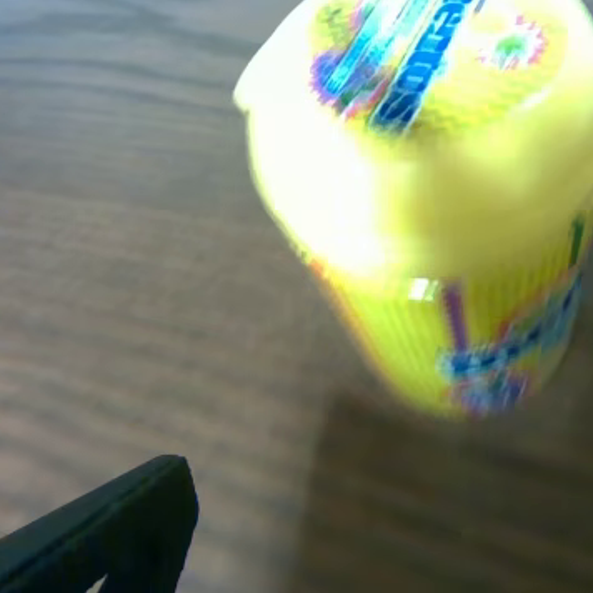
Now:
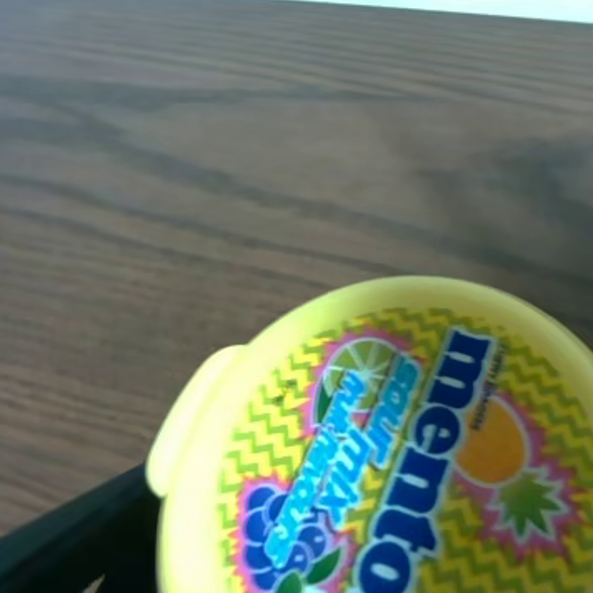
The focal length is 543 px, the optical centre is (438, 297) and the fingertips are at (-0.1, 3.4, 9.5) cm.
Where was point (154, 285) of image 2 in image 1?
[209, 136]
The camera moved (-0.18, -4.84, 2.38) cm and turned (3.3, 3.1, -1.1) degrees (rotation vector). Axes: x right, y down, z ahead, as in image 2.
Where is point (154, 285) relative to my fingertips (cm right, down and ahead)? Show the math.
In image 1: (209, 136)
Lens distortion: small
With the camera's turn undone = (209, 136) rotated by (-3.3, -3.1, 1.1) degrees = (180, 161)
Disparity in y = 161 - 285 = -124 px
Pixels from centre = 161 - 297 = -136 px
Depth = (focal length * move down - pixels from centre * move ahead) / disparity = (543 * (-4.84) - (-136) * 2.38) / (-124) = (-2628.12 - (-323.68)) / (-124) = -2304.44 / (-124) = 18.6 cm
Right of the camera = (x - centre x) * depth / focal length = (154 - 438) * 18.6 / 543 = -9.7 cm
Down from the camera = (y - centre y) * depth / focal length = (285 - 297) * 18.6 / 543 = -0.4 cm
From the fingertips = (right, down, depth) - fingertips = (-9.7, -0.4, 18.6) - (-0.1, 3.4, 9.5) = (-9.6, -3.8, 9.1) cm
Between the fingers? no
